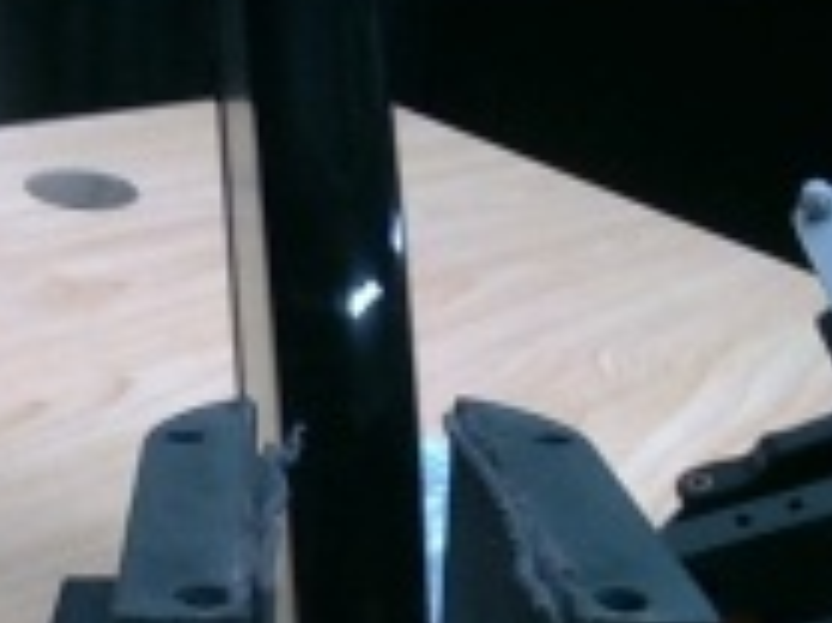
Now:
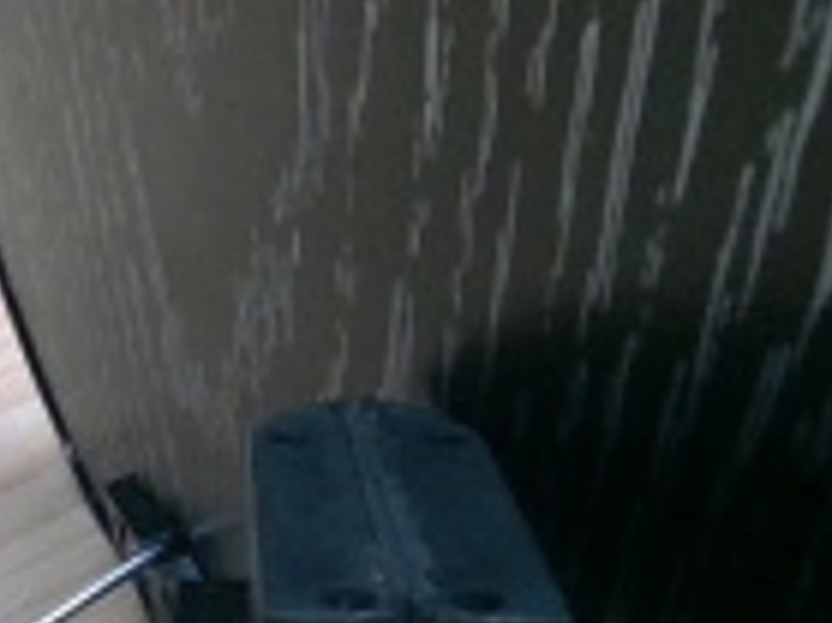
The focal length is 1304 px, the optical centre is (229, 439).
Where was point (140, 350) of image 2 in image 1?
hidden
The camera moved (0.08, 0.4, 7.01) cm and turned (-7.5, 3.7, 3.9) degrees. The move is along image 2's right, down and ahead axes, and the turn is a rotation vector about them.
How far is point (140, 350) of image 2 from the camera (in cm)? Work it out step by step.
In image 1: hidden, so can't triangulate
Estimated depth ≈ 18.5 cm
